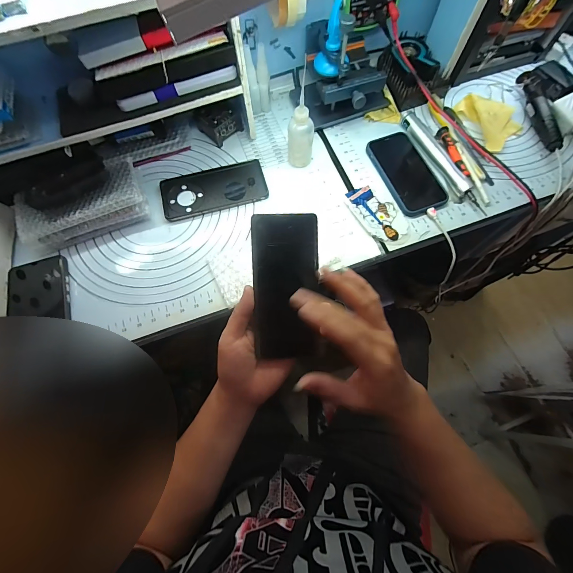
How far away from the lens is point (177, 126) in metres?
0.48

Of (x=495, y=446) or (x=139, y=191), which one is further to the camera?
(x=495, y=446)

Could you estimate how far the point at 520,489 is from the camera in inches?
35.96

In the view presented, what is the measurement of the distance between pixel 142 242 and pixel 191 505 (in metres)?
0.35

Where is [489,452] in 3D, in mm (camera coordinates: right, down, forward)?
(702, 574, 982)

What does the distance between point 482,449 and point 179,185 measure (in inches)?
49.25

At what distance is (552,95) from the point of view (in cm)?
49.4

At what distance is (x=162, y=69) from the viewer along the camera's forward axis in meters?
0.36

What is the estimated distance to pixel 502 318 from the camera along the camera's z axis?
3.515 ft

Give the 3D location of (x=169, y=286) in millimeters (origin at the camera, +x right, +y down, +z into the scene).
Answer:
(-166, 0, 405)

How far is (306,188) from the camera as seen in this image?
1.491 ft

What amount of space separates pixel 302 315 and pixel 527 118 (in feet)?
1.85

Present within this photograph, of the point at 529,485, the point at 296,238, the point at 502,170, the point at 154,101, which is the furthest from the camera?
the point at 529,485

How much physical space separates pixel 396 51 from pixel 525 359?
112.8cm

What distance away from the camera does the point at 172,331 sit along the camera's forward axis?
0.38 metres

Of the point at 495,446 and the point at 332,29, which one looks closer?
the point at 332,29

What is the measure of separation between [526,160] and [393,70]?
0.27 m

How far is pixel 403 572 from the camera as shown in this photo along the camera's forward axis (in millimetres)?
233

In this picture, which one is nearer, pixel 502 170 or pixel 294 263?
pixel 294 263

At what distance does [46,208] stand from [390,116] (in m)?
0.56

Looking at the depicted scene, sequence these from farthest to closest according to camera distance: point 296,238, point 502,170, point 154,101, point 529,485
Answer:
1. point 529,485
2. point 502,170
3. point 154,101
4. point 296,238

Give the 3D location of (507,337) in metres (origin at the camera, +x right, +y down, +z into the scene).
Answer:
(0.834, 0.191, 1.073)

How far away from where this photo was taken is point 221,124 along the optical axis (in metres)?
0.46
